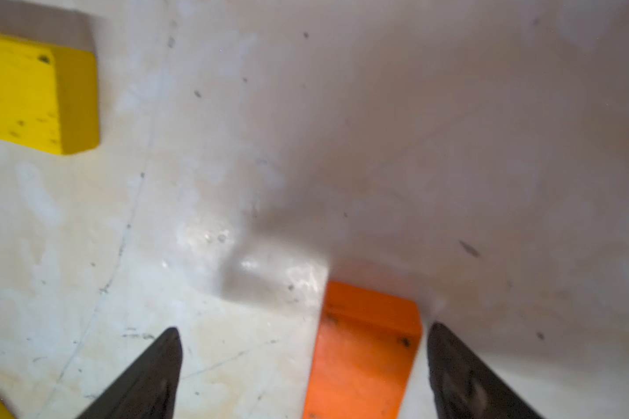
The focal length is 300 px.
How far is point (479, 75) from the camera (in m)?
0.078
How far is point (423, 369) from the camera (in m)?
0.104
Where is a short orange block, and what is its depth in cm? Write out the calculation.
Pixel: (370, 324)
Edges: (312, 363), (407, 382)
Size in pixels = √((407 - 312)² + (382 - 363)²) = 97 px
True size ≈ 2.9 cm
Depth = focal length × true size / size in pixels = 300 × 2.9 / 97 = 9.0 cm
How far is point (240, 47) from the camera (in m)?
0.087
